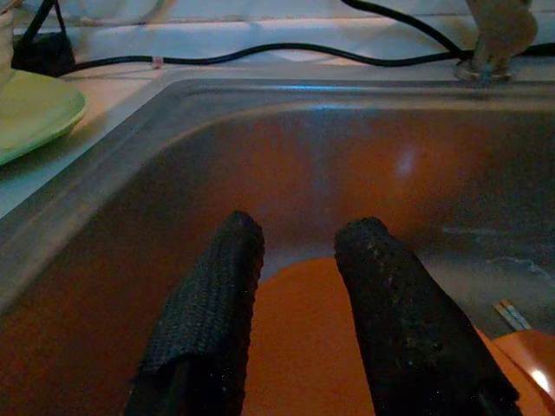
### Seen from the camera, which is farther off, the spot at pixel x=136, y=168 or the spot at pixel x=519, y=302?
the spot at pixel x=519, y=302

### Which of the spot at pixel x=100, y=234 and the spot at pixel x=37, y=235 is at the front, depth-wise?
the spot at pixel x=37, y=235

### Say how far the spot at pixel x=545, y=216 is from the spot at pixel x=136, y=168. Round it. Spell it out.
thirty-three centimetres

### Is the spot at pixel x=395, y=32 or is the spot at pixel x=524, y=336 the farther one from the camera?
the spot at pixel x=395, y=32

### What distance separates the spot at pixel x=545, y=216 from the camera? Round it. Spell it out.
thirty centimetres

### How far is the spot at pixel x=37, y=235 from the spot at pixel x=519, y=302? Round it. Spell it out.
thirty-six centimetres

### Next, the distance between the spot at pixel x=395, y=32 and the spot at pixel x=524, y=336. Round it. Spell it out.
twenty-six centimetres

